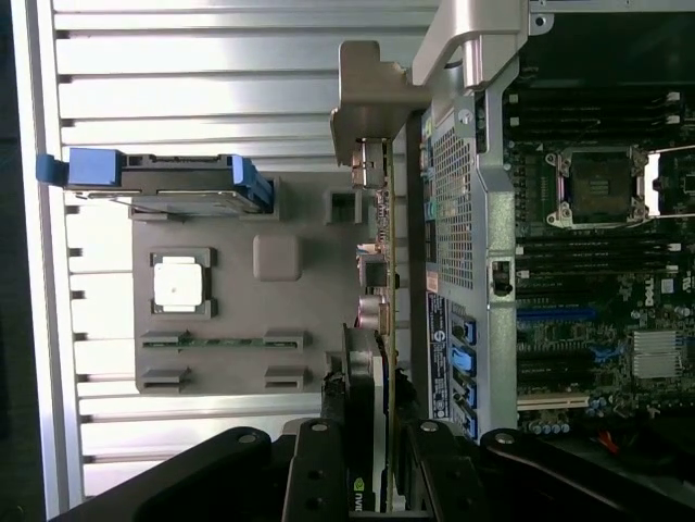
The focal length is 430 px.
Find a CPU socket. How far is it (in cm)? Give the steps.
Pixel: (599, 185)
Edges: (556, 188), (643, 188)
Size in pixels = 643 − 556 = 87 px
Actual size ≈ 8.2 cm
Distance = focal length × actual size / size in pixels = 430 × 8.2 / 87 = 40.5 cm
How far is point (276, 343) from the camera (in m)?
0.38
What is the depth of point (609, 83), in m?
0.39
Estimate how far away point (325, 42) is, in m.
0.40
